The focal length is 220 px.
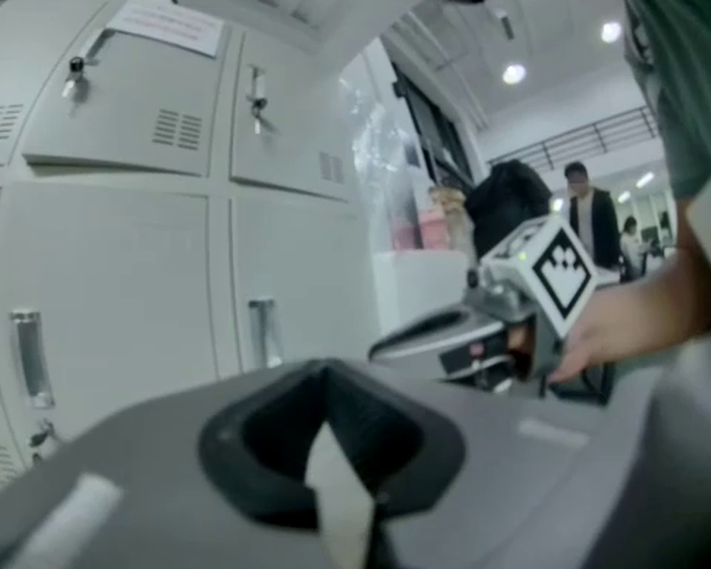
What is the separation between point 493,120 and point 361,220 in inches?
258.80

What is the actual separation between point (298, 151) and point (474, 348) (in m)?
0.392

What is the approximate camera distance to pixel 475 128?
4.668 meters

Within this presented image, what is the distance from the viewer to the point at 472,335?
15.9 centimetres

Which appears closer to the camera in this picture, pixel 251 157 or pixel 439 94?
pixel 251 157

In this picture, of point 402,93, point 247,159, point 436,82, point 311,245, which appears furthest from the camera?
point 436,82

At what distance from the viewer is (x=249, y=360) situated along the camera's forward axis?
0.887 feet

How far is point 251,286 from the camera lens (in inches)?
11.06

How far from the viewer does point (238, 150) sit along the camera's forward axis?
264 mm

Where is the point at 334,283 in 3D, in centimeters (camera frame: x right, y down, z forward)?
(-3.6, -0.1, 38.8)

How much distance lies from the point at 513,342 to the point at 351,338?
0.929 ft

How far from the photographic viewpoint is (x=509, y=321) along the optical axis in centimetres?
15.3

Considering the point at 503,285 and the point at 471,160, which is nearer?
the point at 503,285

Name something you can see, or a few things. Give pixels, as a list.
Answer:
- pale grey lockers (115, 272)
- paper note (166, 21)

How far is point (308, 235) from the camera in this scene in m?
0.356

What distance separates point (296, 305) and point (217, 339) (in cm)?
12.4

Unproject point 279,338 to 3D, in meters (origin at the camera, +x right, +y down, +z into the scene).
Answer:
(-0.107, 0.079, 0.303)

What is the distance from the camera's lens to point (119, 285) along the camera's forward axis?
0.534ft
